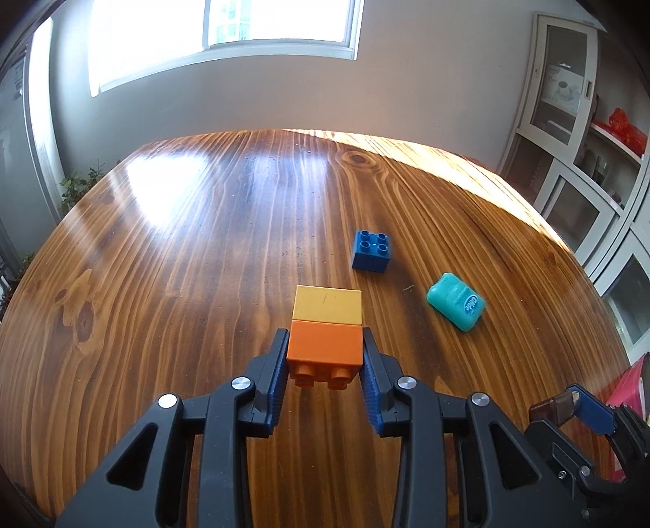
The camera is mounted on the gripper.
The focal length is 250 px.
[INFO] camera-to-surface at x=507, y=119 distance: 89.2 cm
[INFO] less depth (the surface at x=322, y=344 vs the surface at x=269, y=385): The surface at x=269, y=385
[INFO] nearest to cam (the surface at x=437, y=209|the surface at x=415, y=110): The surface at x=437, y=209
[INFO] sensor-to-surface at x=167, y=217 distance: 25.8 cm
[INFO] est. distance the surface at x=507, y=119 to the surface at x=269, y=385: 159.1 cm
[INFO] depth of the surface at x=166, y=363: 14.4 cm
